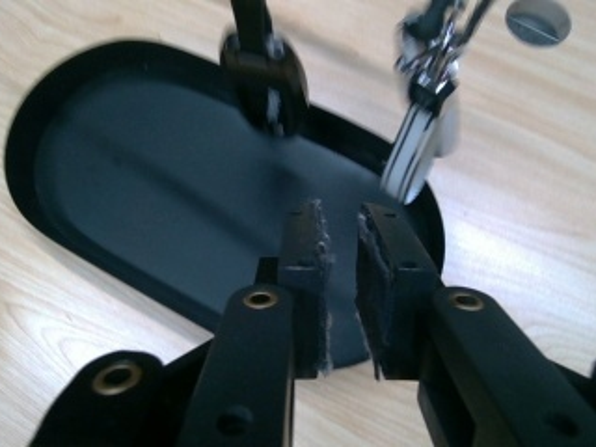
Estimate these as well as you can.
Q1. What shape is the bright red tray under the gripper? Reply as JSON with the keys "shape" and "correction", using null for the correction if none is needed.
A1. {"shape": "oval with rounded ends", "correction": "The tray is black, not bright red."}

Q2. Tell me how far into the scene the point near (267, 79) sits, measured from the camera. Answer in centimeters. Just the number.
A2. 18.0

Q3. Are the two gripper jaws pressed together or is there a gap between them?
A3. There is a gap between them

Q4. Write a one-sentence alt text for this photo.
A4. A robot gripper reaches over a dark oval tray on a light wood-grain surface, with a black item and shiny metal pieces near the top.

